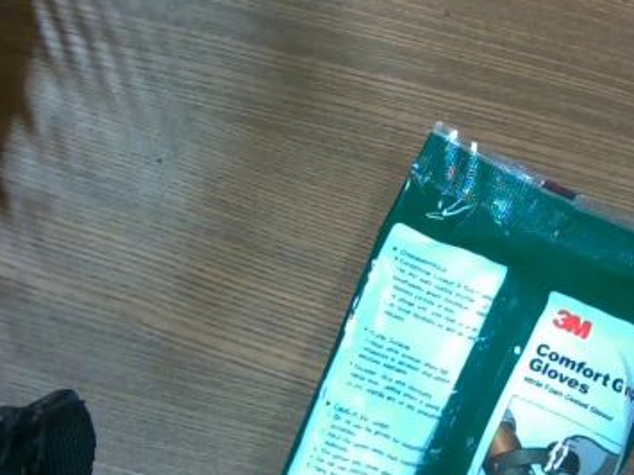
Relative to my fingers, the packet located at (525,306) is on my right.
Looking through the camera, the packet located at (525,306) is about 241 millimeters away.
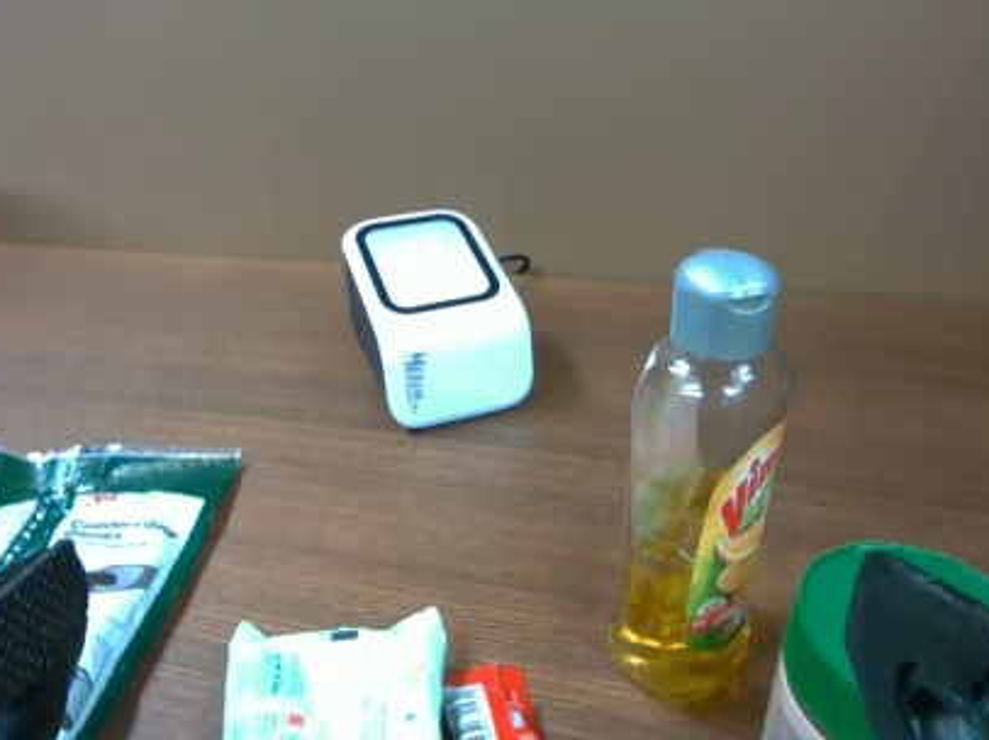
Relative to my fingers, the packet located at (325,682) is on my left.
Looking through the camera, the packet located at (325,682) is about 271 millimeters away.
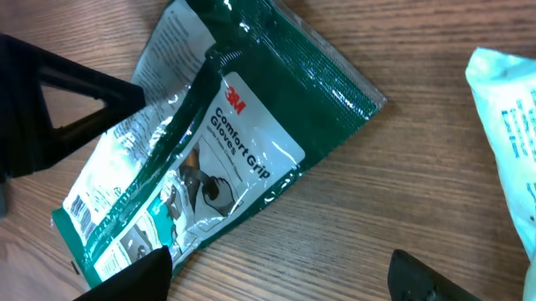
Relative to my fingers, the packet located at (192,164) is on my left.
Looking through the camera, the packet located at (192,164) is about 183 millimeters away.
